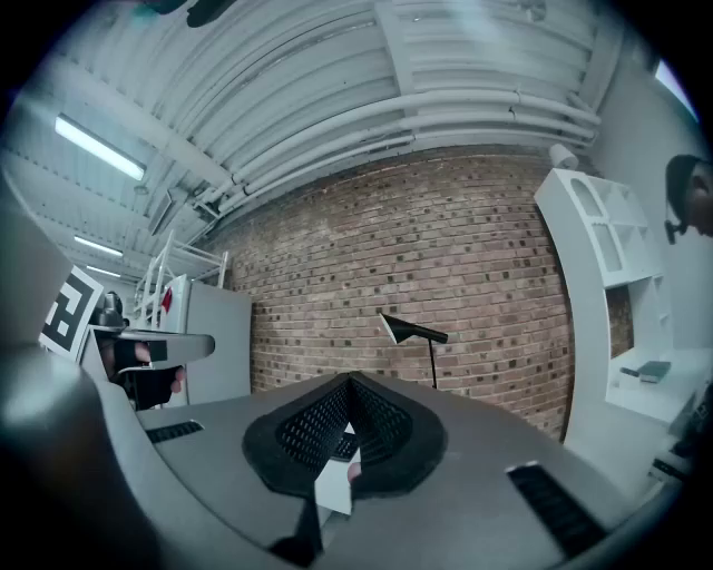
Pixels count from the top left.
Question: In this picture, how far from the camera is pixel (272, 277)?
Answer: Roughly 1231 millimeters.

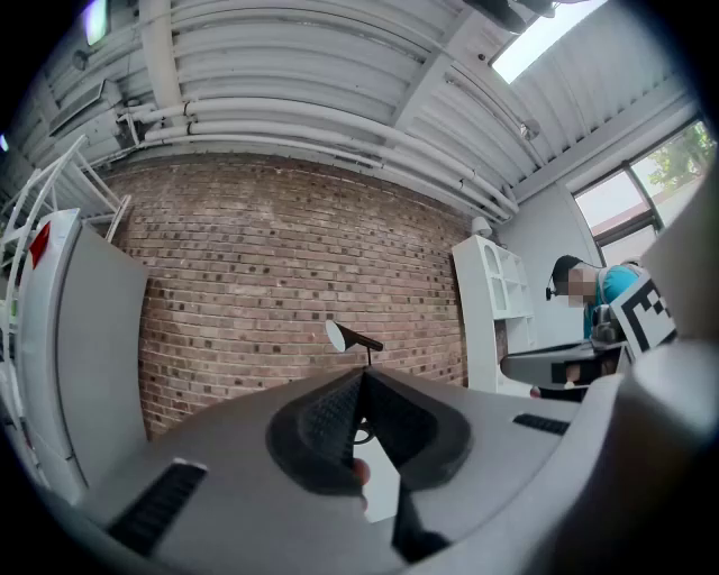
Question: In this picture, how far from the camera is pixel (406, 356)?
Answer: Roughly 1035 millimeters.

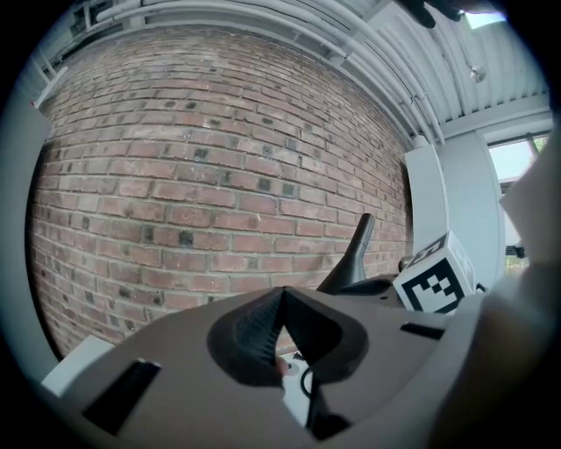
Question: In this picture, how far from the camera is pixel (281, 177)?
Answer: Roughly 407 millimeters.

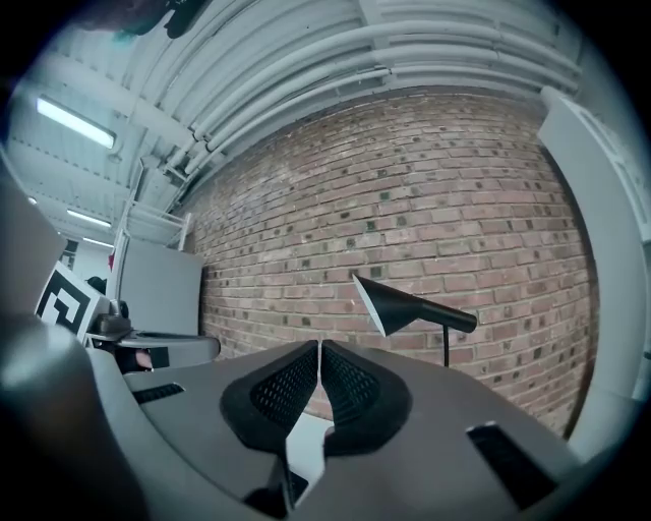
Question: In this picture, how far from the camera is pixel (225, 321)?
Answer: Roughly 758 millimeters.

